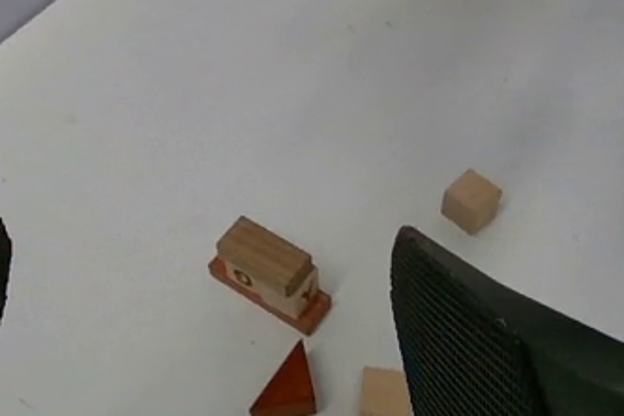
Starting at the wood block tower in the picture, which horizontal direction leads away from the tan cube near (385, 398), left or right?
[A] left
[B] right

[A] left

In image pixels, stepping by dx = x of the red-brown wedge minus x of the tan cube near (385, 398) moves you which way, left or right?
[A] right
[B] left

[B] left

Scanning the photo from top to bottom, which of the red-brown wedge or the wood block tower would you reach first?
[A] the red-brown wedge
[B] the wood block tower

[B] the wood block tower

If the robot collected items in top-down order as shown in the photo, which of the wood block tower or the red-brown wedge would be collected later?
[A] the red-brown wedge
[B] the wood block tower

[A] the red-brown wedge

In a left-right flipped copy of this image, is the gripper to the right or left of the red-brown wedge?
[A] left
[B] right

[B] right

